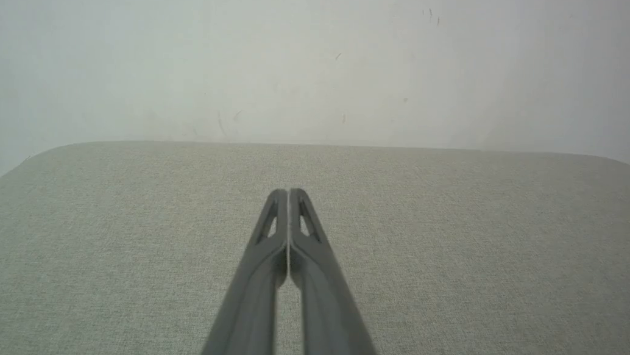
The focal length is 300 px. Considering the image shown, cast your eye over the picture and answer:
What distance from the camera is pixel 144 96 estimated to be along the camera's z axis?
58.2 centimetres

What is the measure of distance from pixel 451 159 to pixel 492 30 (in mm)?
296

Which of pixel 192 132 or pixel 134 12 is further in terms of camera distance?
pixel 192 132

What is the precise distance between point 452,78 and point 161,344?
2.111 ft

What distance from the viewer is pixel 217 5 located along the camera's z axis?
50.7 cm

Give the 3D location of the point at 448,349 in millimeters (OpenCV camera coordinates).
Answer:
(95, 123, 215)

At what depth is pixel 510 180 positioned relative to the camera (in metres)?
0.424

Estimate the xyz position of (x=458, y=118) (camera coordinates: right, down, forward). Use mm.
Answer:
(310, -128, 659)

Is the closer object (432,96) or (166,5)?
(166,5)

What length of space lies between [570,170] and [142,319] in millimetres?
604

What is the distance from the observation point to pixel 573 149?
28.44 inches

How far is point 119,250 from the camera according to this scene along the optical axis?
0.262 metres

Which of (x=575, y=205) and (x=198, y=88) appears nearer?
(x=575, y=205)

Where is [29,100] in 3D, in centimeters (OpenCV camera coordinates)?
(-58.9, -15.8, 56.7)

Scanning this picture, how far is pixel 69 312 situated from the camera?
212 millimetres

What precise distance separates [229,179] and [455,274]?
0.265m

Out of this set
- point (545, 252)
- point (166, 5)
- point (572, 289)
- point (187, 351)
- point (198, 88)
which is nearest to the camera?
point (187, 351)

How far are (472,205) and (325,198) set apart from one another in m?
0.173

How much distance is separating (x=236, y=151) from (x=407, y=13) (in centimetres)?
39.6

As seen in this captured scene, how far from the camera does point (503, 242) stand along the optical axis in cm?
30.6

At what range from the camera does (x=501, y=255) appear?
28.9 cm

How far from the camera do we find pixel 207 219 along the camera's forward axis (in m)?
0.302

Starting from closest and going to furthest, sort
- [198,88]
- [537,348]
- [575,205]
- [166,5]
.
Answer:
[537,348]
[575,205]
[166,5]
[198,88]
